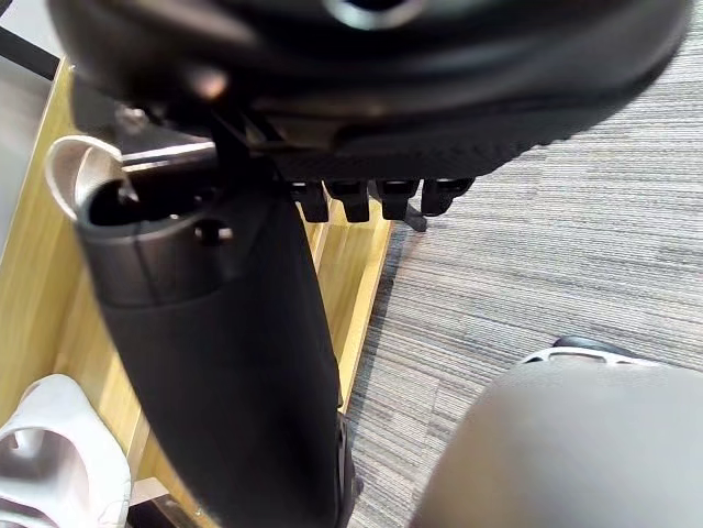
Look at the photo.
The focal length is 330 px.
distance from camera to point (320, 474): 62 mm
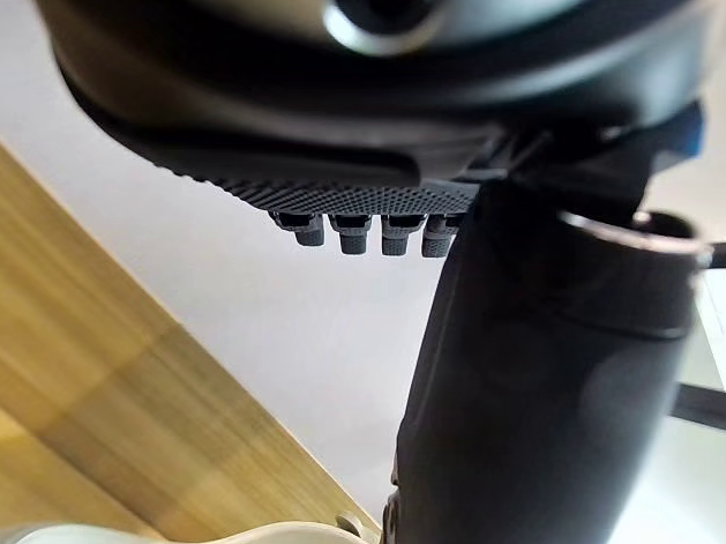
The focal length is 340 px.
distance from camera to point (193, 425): 152 mm
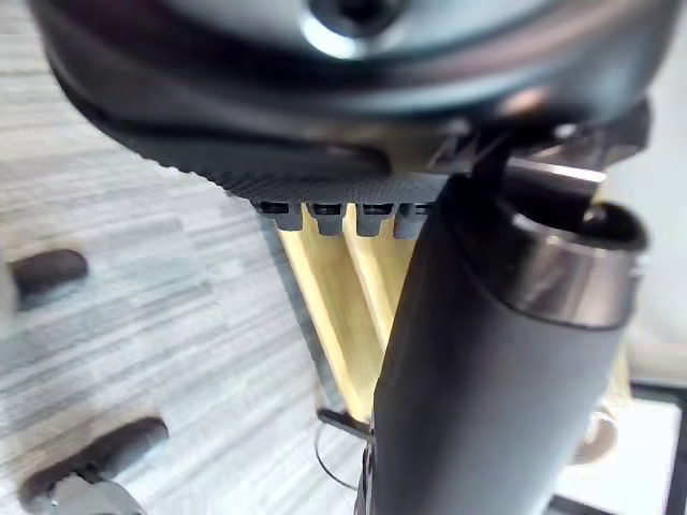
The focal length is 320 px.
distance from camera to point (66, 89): 47 mm
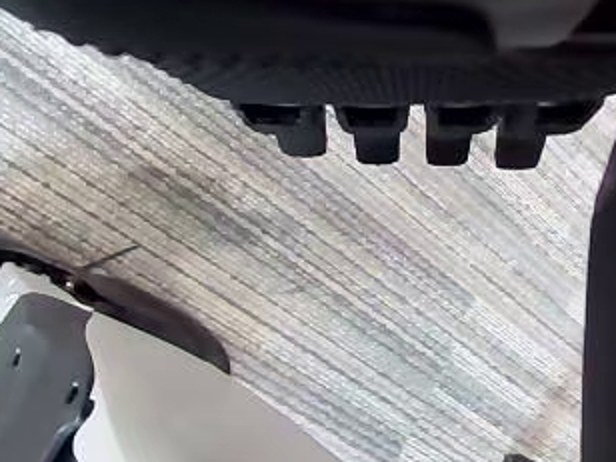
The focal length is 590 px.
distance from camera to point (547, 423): 556 mm
